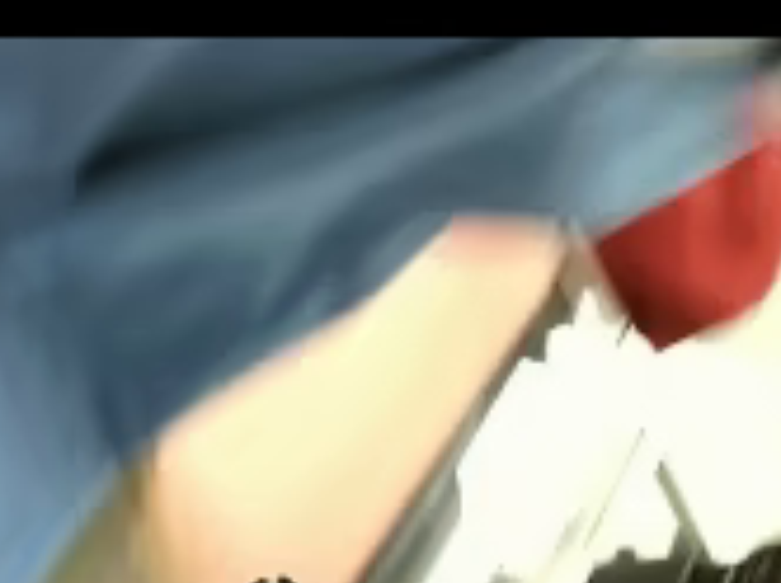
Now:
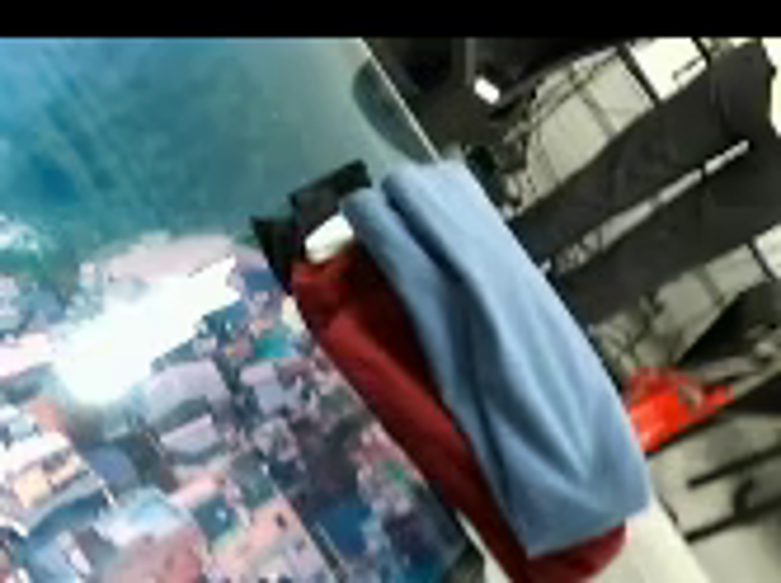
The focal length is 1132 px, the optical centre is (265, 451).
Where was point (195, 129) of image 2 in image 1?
out of view
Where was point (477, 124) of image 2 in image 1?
out of view
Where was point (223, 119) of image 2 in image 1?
out of view
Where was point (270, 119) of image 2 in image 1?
out of view
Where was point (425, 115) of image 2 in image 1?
out of view
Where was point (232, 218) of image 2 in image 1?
out of view
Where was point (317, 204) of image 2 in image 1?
out of view
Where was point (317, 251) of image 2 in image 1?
out of view
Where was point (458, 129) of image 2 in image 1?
out of view
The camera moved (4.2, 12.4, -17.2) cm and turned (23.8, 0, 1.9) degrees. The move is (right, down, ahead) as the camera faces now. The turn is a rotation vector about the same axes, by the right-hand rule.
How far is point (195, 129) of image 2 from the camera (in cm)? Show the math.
Match in image 1: out of view, so can't triangulate
Depth ~ 93.0 cm
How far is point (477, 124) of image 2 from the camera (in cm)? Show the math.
Match in image 1: out of view, so can't triangulate
Depth ~ 206.2 cm
